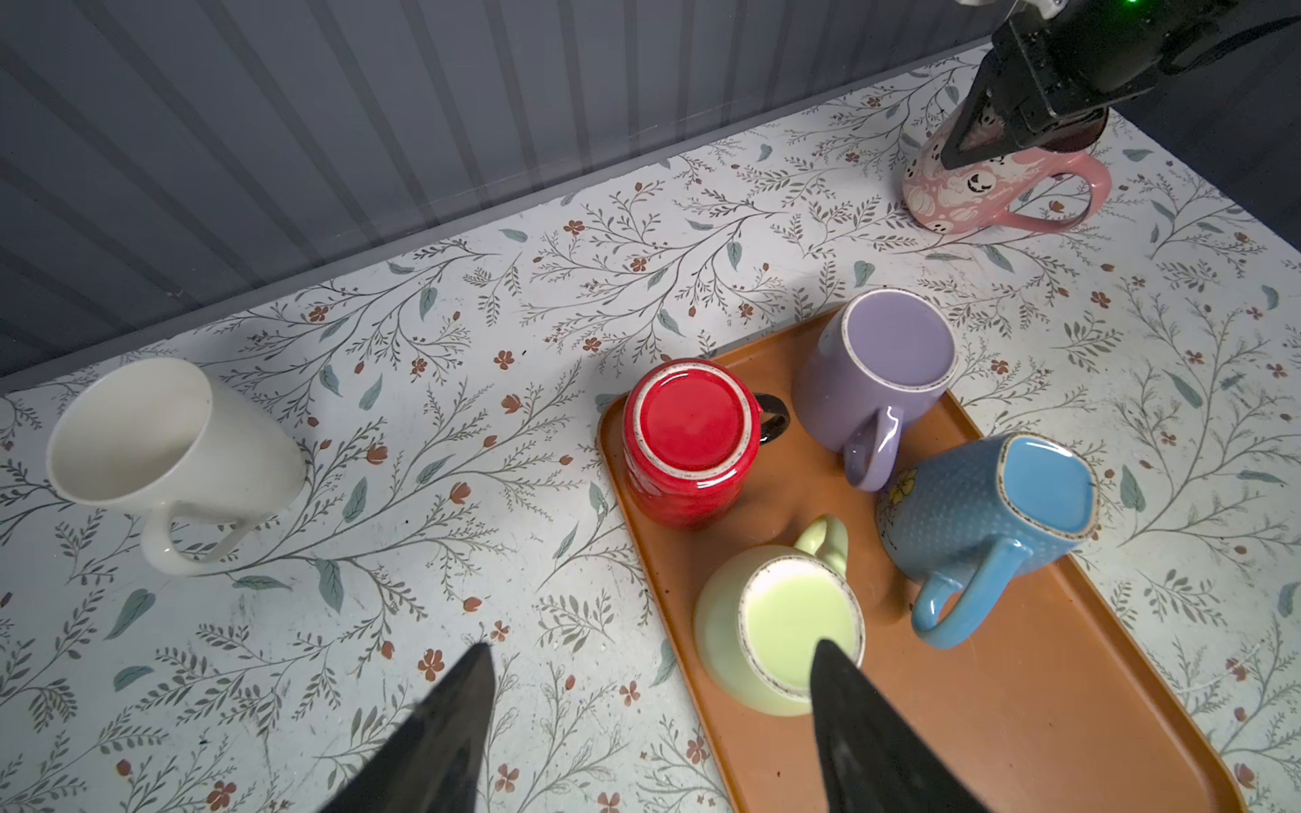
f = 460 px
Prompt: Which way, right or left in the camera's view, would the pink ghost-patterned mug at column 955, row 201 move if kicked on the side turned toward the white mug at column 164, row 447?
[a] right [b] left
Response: a

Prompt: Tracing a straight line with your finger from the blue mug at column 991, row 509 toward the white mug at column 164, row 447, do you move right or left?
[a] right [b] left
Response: b

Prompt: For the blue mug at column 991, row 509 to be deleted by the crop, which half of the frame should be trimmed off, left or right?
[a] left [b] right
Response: b

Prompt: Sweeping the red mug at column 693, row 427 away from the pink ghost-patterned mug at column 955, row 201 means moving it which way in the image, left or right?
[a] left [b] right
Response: a

